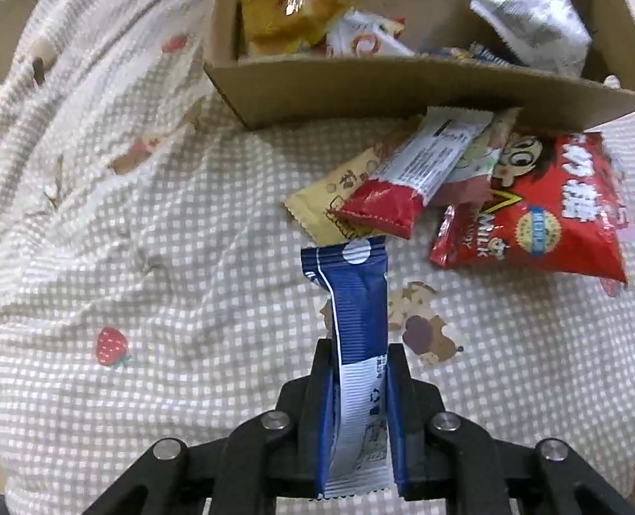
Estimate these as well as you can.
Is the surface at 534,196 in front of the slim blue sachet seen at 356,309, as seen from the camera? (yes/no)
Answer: No.
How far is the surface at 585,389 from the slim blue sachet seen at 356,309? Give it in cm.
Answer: 16.4 cm.
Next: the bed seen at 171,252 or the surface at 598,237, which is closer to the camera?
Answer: The surface at 598,237.
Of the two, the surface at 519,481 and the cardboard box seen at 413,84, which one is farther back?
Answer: The cardboard box seen at 413,84.
